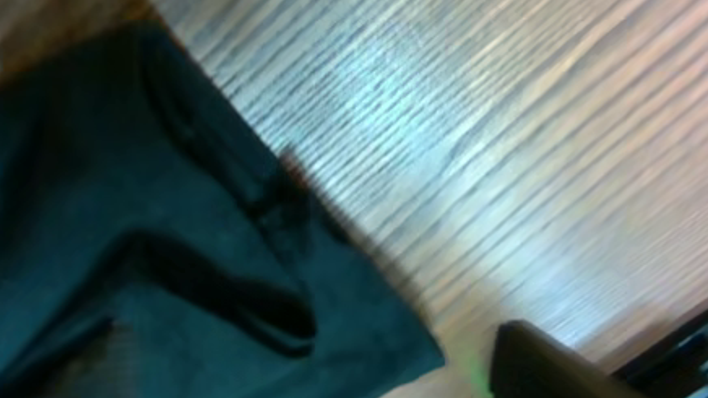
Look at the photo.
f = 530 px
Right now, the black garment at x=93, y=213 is 7.7 cm from the gripper tips.
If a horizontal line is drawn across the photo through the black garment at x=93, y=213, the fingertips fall below it.
